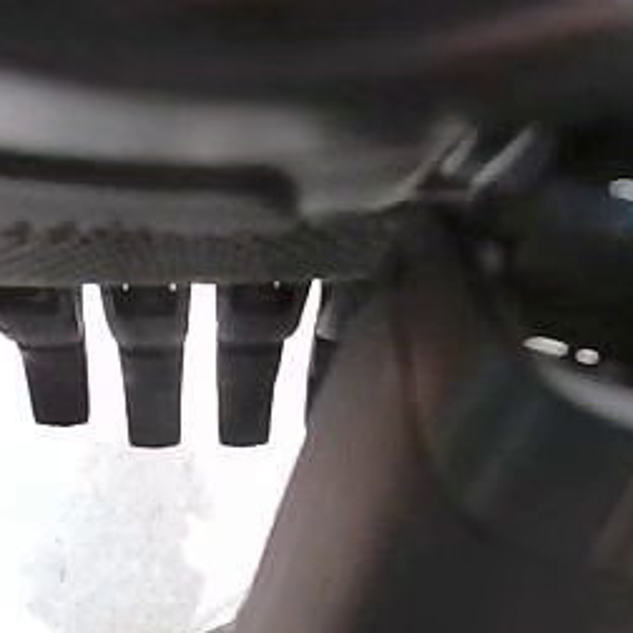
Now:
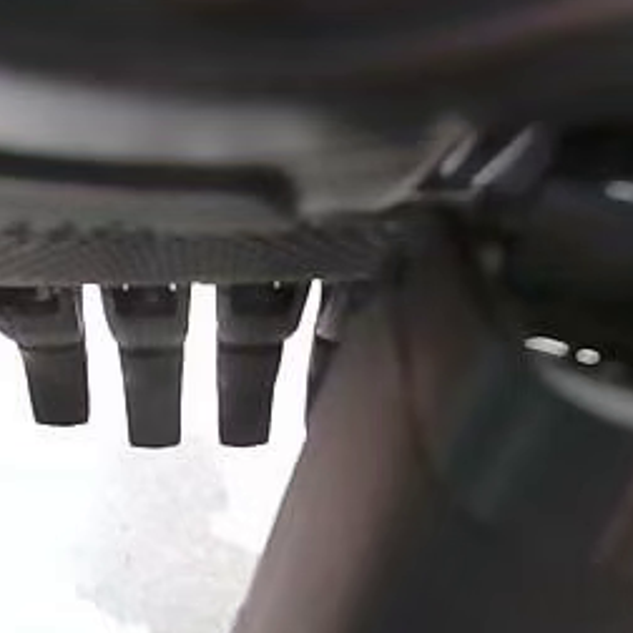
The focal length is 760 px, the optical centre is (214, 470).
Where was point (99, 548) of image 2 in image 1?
[32, 562]
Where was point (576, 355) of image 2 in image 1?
on the gripper
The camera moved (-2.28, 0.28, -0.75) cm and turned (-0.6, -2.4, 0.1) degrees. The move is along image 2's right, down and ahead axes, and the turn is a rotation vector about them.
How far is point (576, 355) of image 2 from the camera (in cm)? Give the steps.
In image 1: it moves with the camera, so can't triangulate
Depth by eye ≈ 7.5 cm
